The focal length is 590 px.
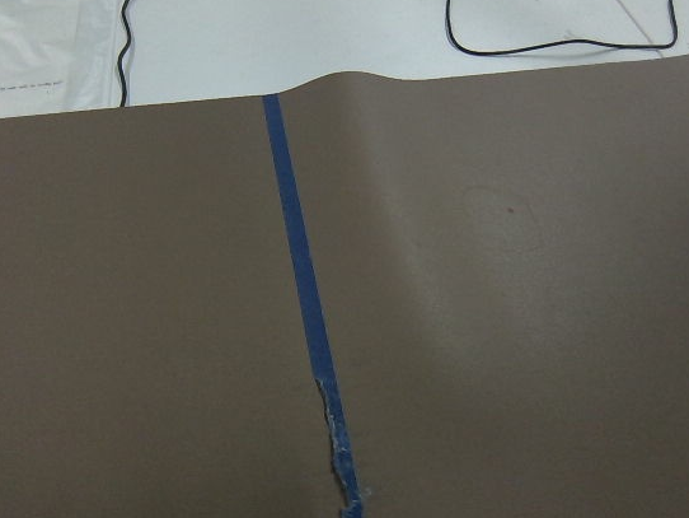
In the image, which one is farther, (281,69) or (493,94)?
(281,69)

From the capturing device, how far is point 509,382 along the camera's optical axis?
27.2 centimetres

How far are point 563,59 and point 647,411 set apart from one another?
17.09 inches

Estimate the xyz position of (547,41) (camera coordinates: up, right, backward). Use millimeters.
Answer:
(222, 207, -613)

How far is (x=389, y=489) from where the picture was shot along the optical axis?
0.242 meters

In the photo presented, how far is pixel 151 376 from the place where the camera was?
26.7 centimetres

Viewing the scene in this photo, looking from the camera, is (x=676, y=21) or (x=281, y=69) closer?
(x=281, y=69)

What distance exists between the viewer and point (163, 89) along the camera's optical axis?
0.539 m

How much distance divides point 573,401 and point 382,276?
10.8 centimetres

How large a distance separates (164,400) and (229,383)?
0.029 meters

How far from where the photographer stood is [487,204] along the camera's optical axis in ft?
1.101

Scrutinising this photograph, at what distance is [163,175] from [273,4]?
0.361 meters

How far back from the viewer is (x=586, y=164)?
0.358 m

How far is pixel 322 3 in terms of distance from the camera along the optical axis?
63.1 centimetres

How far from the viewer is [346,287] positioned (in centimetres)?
29.9

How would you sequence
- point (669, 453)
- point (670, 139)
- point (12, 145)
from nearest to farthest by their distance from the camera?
point (669, 453) → point (12, 145) → point (670, 139)

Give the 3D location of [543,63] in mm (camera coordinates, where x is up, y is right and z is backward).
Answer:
(193, 196, -592)

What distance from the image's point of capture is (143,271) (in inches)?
11.79

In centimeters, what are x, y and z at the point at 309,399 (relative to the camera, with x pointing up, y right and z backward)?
(-6.3, -1.6, -26.4)

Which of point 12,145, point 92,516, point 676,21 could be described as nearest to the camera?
point 92,516

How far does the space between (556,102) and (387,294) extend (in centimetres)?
19.1

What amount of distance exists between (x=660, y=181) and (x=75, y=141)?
0.346 meters

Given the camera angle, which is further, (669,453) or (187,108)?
(187,108)
